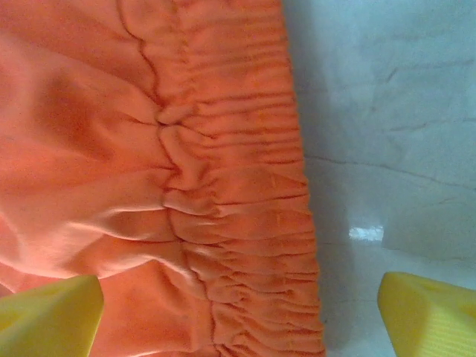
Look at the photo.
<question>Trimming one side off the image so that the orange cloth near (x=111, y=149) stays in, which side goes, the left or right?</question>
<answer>right</answer>
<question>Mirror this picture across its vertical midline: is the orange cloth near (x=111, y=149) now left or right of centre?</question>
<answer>right</answer>
